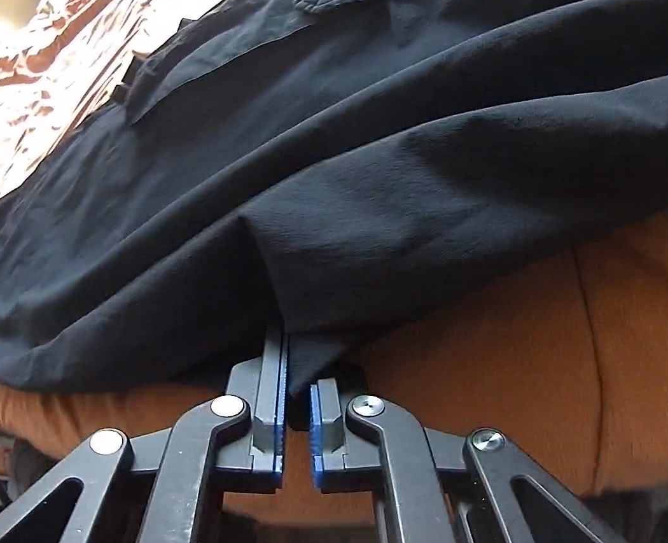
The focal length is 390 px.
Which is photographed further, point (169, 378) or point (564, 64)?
point (169, 378)

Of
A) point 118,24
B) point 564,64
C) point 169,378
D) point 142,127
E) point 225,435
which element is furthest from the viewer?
point 118,24

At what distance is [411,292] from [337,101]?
3.33 inches

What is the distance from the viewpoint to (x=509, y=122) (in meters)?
0.093

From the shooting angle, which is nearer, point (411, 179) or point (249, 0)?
point (411, 179)

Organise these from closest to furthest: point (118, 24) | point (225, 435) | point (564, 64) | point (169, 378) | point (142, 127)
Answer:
point (225, 435)
point (564, 64)
point (169, 378)
point (142, 127)
point (118, 24)

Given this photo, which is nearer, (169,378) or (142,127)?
(169,378)

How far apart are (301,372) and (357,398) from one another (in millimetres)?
20

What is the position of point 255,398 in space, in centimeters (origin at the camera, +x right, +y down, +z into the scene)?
(-1.7, 2.9, 8.7)

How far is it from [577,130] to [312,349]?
0.091 metres

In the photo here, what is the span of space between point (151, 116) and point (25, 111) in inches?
24.26

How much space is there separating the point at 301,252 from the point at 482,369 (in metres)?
0.063

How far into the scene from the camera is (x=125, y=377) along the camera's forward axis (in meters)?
0.154

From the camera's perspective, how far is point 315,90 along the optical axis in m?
0.153

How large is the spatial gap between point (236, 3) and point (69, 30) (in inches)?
26.60

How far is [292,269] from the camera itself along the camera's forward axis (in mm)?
108

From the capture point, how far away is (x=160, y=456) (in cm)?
6.8

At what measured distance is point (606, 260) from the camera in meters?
0.102

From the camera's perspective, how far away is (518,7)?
117 mm

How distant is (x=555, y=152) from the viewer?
0.296 feet

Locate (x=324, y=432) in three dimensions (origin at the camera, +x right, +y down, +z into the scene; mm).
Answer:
(-2, 34, 80)

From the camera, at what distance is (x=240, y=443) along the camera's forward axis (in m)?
0.075

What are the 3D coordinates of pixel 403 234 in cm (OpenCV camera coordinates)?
(1.8, -0.9, 10.2)
